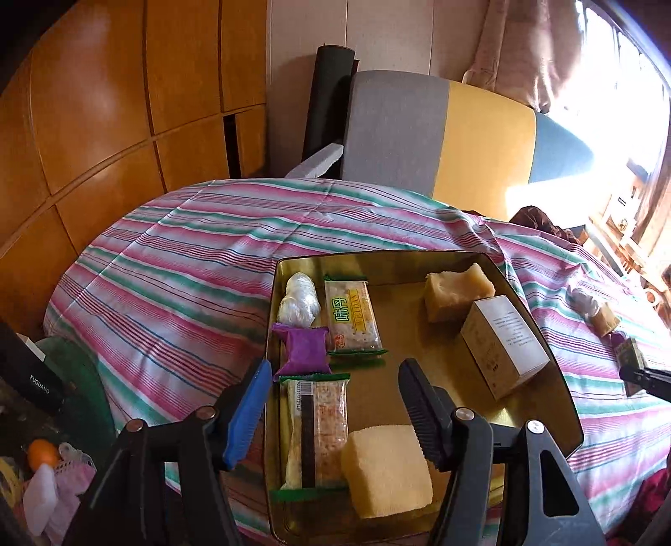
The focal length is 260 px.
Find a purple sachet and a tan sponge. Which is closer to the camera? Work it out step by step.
Purple sachet: pixel (305, 351), depth ≈ 22.5 cm
Tan sponge: pixel (455, 290), depth ≈ 26.9 cm
Comparison: 22.5 < 26.9
Answer: purple sachet
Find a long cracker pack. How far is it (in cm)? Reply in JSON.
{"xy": [317, 429], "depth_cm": 17.9}
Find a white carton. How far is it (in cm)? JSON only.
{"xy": [503, 347], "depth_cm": 20.1}
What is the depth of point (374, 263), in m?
0.311
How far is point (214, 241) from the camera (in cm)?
40.6
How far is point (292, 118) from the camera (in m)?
1.110
